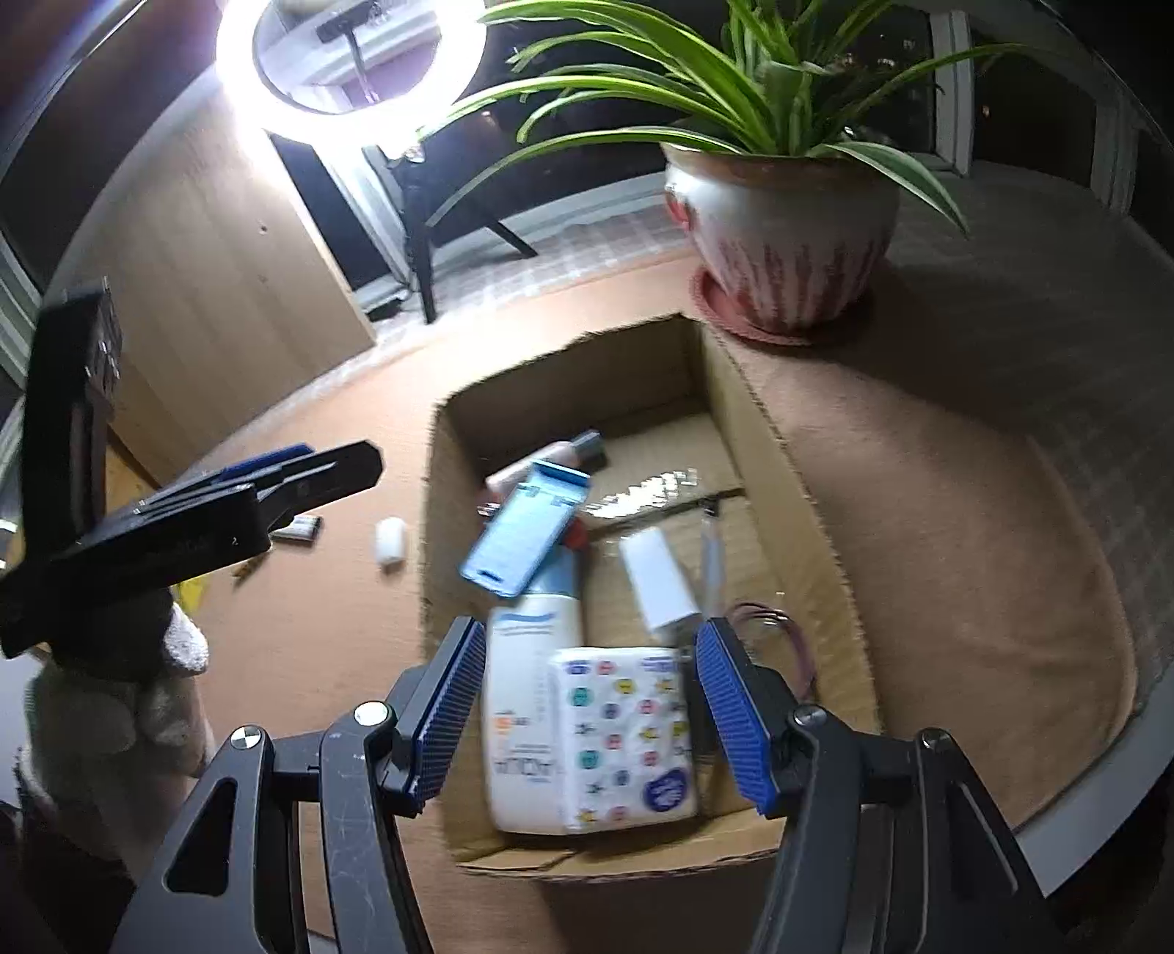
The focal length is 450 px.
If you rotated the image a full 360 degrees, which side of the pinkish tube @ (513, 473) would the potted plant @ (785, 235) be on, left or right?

Right.

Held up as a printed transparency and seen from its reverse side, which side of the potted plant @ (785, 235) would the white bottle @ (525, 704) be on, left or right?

Right.

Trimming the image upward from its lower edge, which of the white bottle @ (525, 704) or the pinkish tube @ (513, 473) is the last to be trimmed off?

The pinkish tube.

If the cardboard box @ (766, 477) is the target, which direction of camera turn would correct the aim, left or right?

Right.

